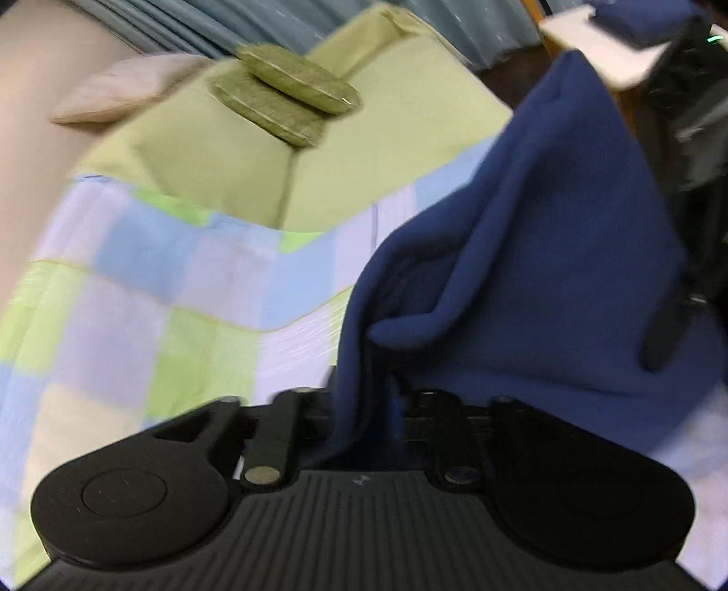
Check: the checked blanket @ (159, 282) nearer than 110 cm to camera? yes
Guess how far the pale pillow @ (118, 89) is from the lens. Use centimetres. 64.1 cm
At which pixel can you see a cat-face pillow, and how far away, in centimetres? I can't spot any cat-face pillow.
